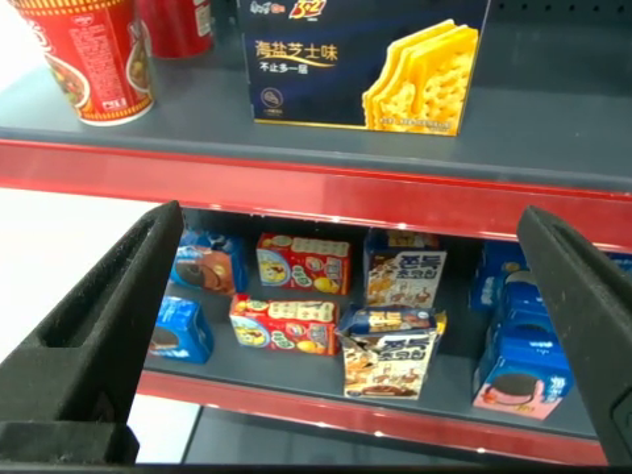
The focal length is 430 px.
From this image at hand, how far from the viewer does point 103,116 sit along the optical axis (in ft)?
1.25

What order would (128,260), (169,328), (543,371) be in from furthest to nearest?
(169,328) > (543,371) > (128,260)

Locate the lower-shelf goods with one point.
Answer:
(342,316)

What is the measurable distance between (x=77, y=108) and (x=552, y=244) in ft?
1.34

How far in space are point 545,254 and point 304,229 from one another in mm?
643

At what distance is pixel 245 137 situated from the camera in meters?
0.35

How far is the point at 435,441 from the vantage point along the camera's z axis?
0.62 meters

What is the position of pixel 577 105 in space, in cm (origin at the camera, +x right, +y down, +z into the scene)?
(22.2, -11.1, 36.1)

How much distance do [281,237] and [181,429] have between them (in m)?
0.59

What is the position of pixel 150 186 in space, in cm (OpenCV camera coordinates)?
(-14.4, -4.4, 37.3)

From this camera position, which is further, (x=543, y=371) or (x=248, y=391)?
(x=248, y=391)

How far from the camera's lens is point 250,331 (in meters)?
0.65

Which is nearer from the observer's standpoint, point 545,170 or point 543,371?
point 545,170

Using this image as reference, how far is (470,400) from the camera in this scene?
608 millimetres

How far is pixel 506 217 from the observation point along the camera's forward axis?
1.000ft

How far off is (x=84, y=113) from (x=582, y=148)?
0.42m

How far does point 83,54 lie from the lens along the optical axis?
340 millimetres

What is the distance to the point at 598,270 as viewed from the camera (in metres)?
0.10
